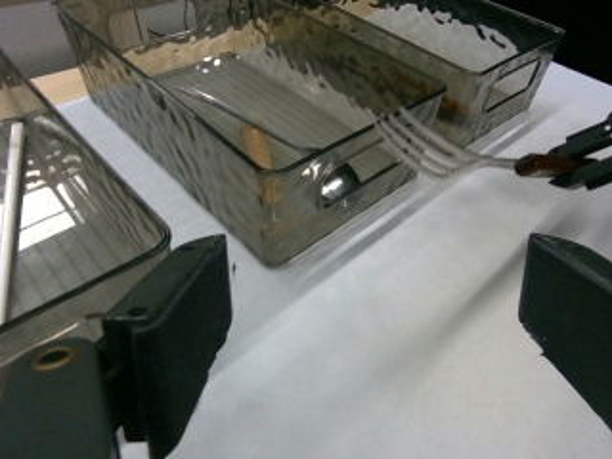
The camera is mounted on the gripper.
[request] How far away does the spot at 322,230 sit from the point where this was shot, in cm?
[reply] 27 cm
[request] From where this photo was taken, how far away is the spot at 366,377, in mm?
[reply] 211 mm
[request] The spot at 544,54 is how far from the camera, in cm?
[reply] 35 cm
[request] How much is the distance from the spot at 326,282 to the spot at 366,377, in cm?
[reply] 6 cm
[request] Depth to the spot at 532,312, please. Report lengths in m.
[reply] 0.09 m
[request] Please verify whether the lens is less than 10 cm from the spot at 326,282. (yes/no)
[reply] No
